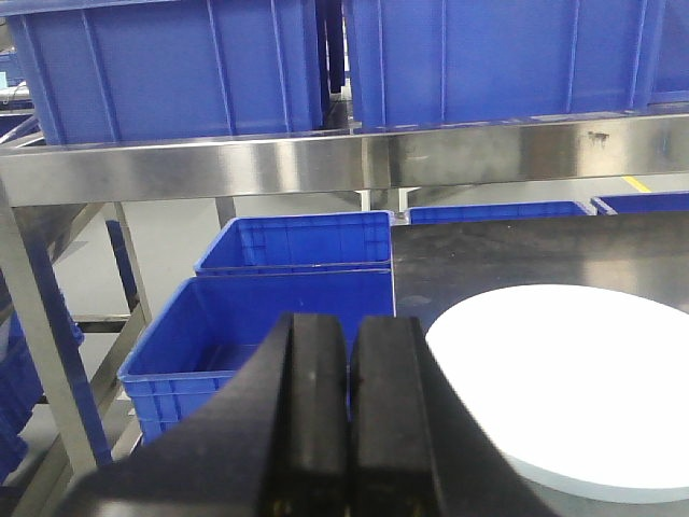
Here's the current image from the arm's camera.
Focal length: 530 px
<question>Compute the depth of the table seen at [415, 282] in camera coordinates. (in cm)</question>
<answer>46.4 cm.</answer>
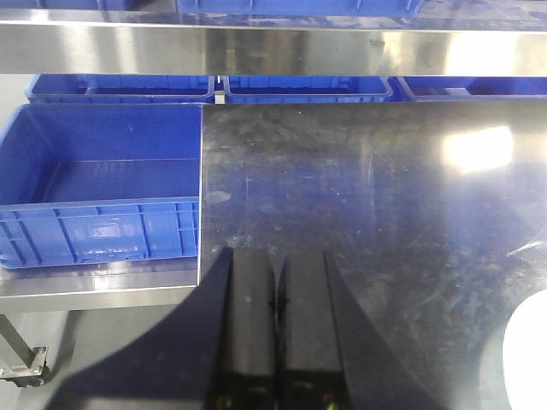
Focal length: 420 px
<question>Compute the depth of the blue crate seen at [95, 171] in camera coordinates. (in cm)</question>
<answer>103.0 cm.</answer>
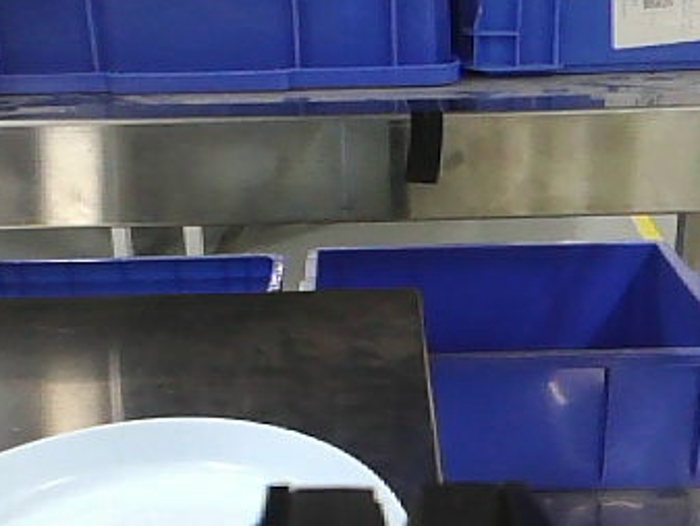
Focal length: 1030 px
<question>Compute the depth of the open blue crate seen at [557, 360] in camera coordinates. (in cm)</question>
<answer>101.5 cm.</answer>
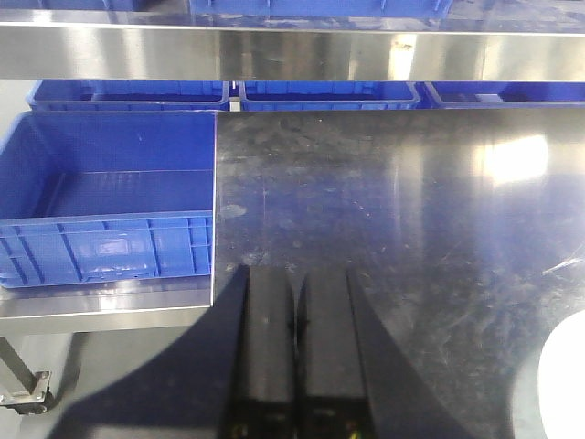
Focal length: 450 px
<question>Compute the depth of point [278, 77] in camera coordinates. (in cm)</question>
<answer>49.7 cm.</answer>
